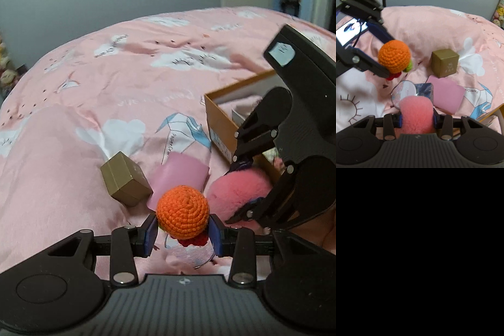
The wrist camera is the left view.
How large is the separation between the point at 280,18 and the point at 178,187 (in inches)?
50.16

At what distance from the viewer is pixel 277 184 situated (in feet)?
0.523

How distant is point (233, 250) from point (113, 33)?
0.967 m

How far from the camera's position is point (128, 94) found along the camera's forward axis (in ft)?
1.467

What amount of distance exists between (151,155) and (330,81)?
310 millimetres

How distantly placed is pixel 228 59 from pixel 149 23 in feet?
1.712

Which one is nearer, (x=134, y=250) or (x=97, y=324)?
(x=97, y=324)

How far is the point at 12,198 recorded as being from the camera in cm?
20.2

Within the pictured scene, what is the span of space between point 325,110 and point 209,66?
1.727ft

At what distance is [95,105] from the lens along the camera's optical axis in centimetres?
45.6

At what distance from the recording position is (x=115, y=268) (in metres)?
0.068

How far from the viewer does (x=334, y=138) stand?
75mm

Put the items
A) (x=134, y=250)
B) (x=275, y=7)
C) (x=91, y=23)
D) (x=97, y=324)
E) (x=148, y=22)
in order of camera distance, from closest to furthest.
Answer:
(x=97, y=324) → (x=134, y=250) → (x=148, y=22) → (x=91, y=23) → (x=275, y=7)

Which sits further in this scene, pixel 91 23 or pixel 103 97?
pixel 91 23

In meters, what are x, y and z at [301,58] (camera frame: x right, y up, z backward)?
(0.072, 0.062, -0.083)

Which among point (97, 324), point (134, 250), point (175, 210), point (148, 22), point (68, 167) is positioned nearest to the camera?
point (97, 324)

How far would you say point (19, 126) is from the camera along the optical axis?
460 mm

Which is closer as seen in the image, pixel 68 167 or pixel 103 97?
pixel 68 167

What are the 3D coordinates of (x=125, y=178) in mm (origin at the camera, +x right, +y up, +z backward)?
(-60, -14, -279)

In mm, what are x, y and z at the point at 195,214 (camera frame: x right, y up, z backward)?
(19, -33, -141)

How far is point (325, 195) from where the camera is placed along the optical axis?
0.370 feet

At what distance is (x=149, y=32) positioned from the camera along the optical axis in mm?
736

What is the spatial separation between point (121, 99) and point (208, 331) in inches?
17.99
